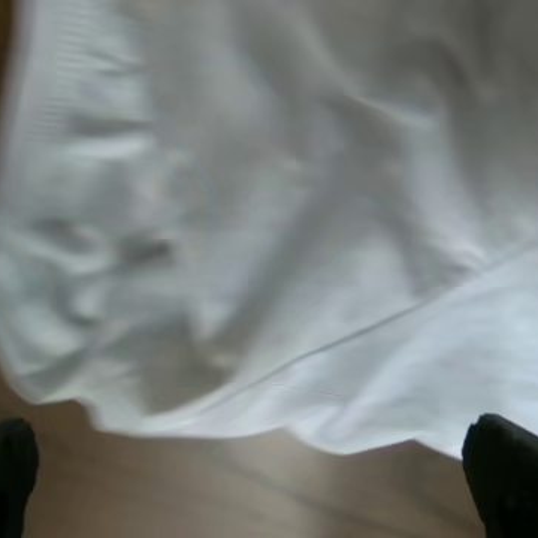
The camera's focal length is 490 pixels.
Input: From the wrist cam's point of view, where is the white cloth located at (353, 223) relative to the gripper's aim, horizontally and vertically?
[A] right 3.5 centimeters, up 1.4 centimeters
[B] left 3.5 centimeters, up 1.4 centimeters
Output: A
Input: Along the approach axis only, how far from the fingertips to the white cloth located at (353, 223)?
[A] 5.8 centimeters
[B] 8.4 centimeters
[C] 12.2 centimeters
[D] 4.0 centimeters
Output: B
